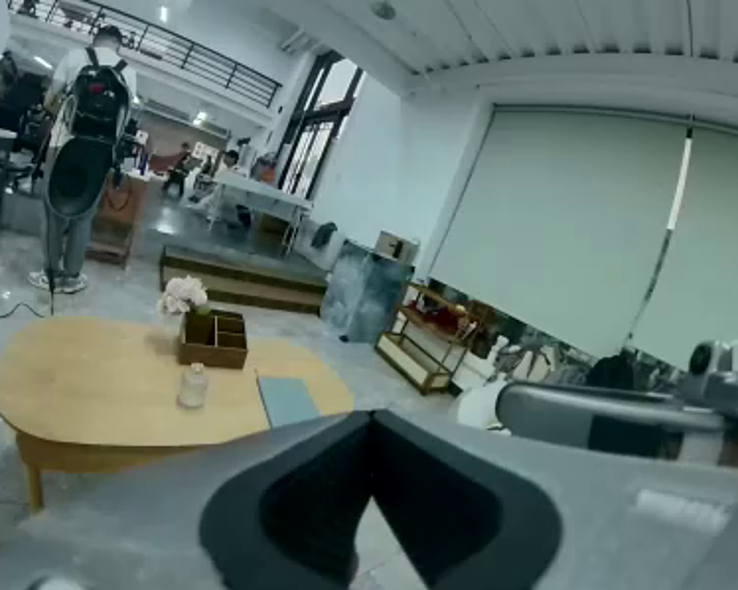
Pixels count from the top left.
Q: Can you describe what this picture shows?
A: A gripper faces a rounded wooden table with flowers, a divided box, a small clear jar and a flat blue-grey item, in a large bright room with people in the background.
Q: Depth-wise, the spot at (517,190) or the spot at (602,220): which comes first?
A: spot at (602,220)
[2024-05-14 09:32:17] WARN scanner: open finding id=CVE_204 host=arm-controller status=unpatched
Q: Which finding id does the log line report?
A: CVE_204
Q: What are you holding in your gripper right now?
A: The gripper isn't holding anything.
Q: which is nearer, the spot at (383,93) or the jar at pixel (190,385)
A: jar at pixel (190,385)
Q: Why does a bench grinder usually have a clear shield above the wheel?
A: It protects the user's eyes and face from sparks and flying bits while letting them see the work.
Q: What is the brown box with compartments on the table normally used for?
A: Organizing small items
